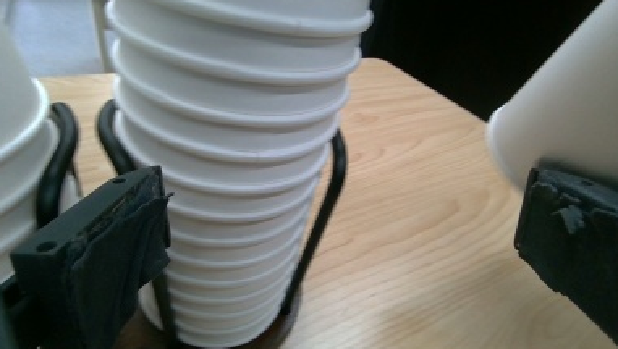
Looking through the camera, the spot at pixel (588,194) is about 0.07 meters away.
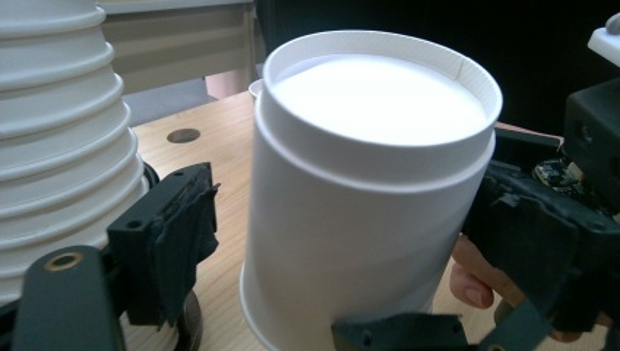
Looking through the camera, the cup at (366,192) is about 0.07 meters away.
